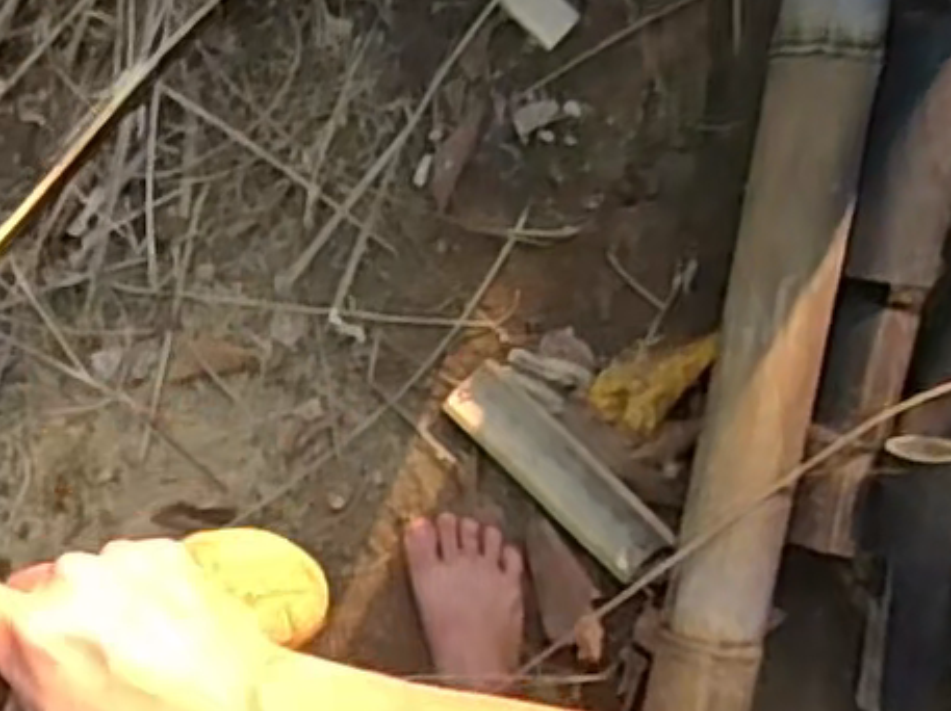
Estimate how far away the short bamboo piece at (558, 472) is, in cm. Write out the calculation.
Opposite edges: (465, 378), (653, 560)
True size ≈ 23.9 cm
Size in pixels = √((653 − 465)² + (560 − 378)²) = 262 px
Focal length ≈ 1320 px
Depth = focal length × true size / size in pixels = 1320 × 23.9 / 262 = 120.4 cm
